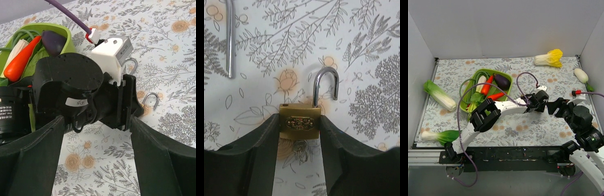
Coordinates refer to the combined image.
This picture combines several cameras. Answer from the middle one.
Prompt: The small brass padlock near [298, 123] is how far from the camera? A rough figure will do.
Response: Around 14 centimeters

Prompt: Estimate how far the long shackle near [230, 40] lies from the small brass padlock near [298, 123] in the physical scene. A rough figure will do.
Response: Around 9 centimeters

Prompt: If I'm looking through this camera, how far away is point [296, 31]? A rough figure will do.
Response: Around 15 centimeters

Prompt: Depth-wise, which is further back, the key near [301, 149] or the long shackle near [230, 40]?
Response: The key

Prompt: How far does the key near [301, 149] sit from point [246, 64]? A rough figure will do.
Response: Around 10 centimeters

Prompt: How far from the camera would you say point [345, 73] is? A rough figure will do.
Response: Around 16 centimeters

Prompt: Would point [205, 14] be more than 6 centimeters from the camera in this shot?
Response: Yes

